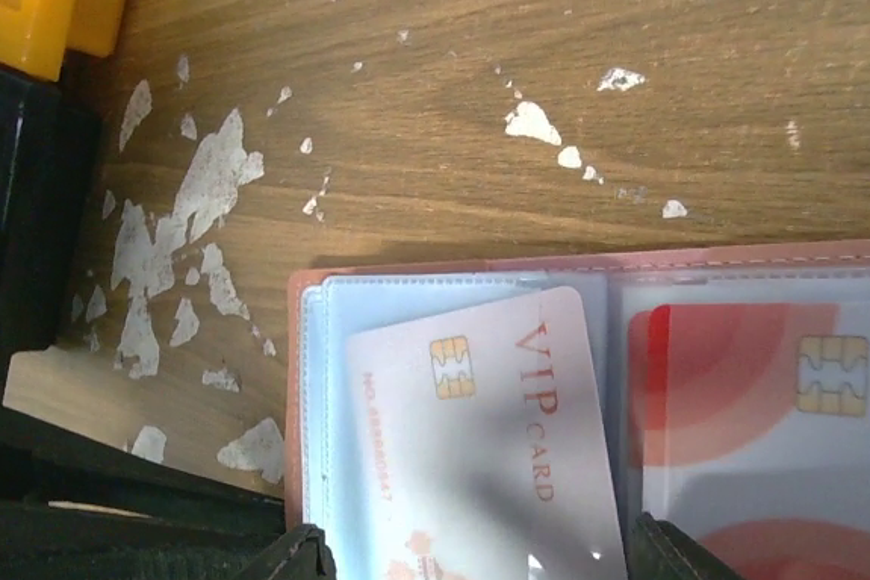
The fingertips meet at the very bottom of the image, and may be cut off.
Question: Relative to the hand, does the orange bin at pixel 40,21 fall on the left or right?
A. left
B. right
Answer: A

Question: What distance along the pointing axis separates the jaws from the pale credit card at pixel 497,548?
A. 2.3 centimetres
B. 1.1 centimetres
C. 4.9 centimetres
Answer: B

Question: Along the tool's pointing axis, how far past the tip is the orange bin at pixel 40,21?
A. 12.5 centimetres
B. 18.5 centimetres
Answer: A

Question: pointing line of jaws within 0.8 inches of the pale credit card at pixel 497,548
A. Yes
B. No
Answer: A

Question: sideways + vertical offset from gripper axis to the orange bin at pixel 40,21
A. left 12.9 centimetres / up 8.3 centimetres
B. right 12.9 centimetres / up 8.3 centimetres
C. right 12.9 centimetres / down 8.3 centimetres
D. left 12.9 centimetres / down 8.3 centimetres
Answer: A

